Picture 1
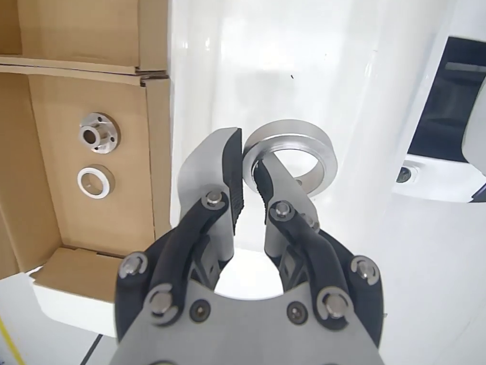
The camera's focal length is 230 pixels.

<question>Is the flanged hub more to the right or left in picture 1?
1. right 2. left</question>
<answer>2.</answer>
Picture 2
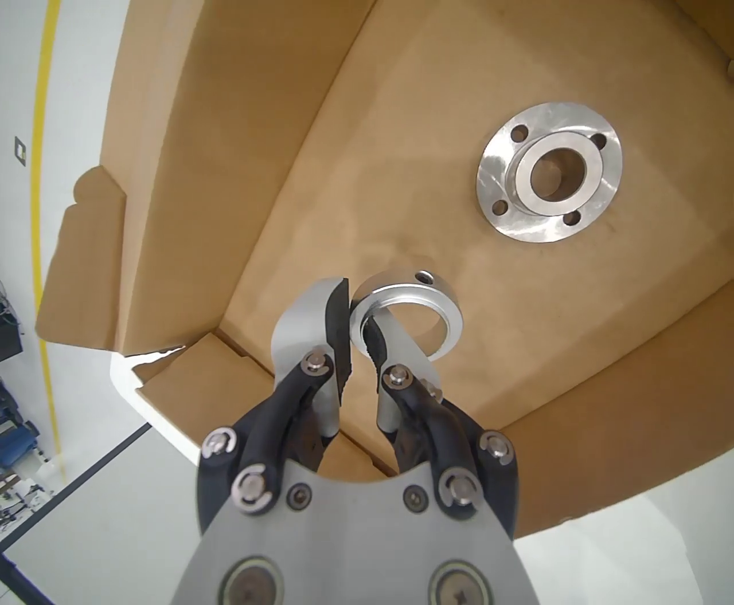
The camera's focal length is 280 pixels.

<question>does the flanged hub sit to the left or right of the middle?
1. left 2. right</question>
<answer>2.</answer>
